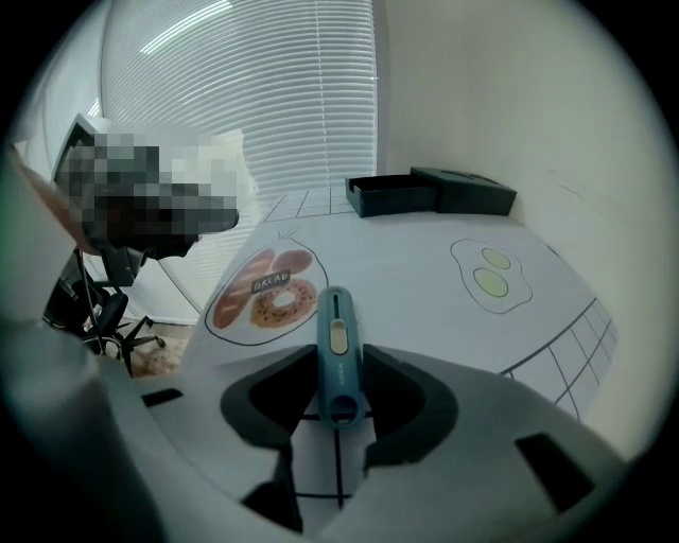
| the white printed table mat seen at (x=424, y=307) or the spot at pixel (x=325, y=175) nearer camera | white printed table mat seen at (x=424, y=307) |
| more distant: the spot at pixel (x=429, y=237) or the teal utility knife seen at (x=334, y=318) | spot at pixel (x=429, y=237) |
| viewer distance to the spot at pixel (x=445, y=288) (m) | 0.144 |
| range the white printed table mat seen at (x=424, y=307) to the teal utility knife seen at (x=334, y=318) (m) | 0.083 |
